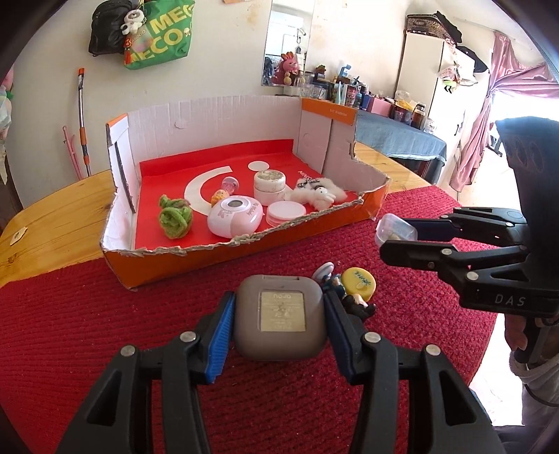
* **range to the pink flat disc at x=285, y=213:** 20.1 centimeters
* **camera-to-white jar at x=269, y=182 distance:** 21.6 centimeters
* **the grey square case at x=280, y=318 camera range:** 10.1 centimeters
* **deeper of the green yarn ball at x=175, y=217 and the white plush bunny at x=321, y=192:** The white plush bunny
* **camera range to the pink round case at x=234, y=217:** 17.1 centimeters
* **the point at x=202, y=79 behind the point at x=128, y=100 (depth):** 13.9 centimeters
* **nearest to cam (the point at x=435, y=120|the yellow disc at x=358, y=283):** The yellow disc at x=358, y=283
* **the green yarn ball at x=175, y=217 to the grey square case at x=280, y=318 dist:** 12.3 centimeters
